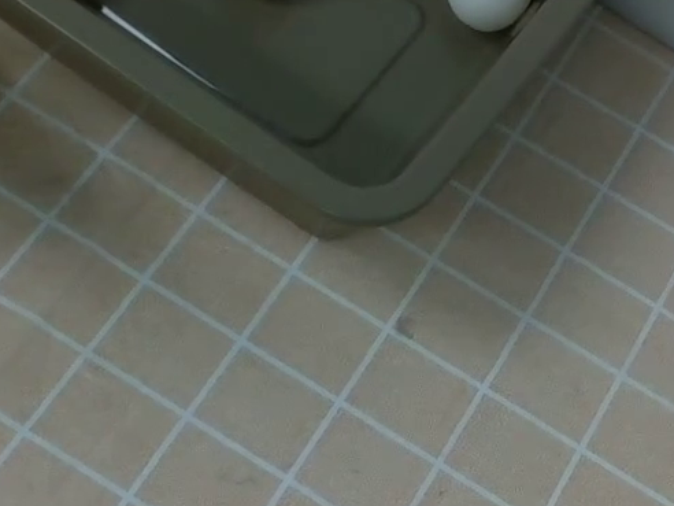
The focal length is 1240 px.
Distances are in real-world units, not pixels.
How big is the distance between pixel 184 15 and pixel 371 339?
0.18 m

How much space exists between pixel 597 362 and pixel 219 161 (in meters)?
0.18

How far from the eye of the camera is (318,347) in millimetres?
516

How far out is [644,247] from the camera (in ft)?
1.83

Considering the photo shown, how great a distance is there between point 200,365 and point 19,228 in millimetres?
95

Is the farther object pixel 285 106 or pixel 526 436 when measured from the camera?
pixel 285 106

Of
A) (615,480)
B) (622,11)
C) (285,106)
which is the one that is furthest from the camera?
(622,11)

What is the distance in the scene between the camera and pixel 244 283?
1.718 ft

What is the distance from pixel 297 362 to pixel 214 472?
0.06 m

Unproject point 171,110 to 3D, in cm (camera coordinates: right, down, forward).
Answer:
(-5.9, -5.1, 44.9)

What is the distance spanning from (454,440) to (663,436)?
0.09 m

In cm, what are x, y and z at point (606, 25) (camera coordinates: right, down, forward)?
(13.2, -11.1, 61.0)

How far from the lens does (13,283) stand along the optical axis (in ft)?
1.67

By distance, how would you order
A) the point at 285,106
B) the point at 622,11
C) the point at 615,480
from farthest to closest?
the point at 622,11, the point at 285,106, the point at 615,480

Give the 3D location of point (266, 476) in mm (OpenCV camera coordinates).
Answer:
(-28, 88, 489)

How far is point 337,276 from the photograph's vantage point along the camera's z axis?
1.744ft

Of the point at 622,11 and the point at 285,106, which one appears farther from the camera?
the point at 622,11

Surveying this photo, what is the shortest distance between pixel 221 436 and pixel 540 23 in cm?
20.7

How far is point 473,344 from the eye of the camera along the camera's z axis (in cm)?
52.6

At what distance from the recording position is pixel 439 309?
0.53m

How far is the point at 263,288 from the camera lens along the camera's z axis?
0.52 m

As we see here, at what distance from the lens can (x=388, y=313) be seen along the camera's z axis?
0.53 metres
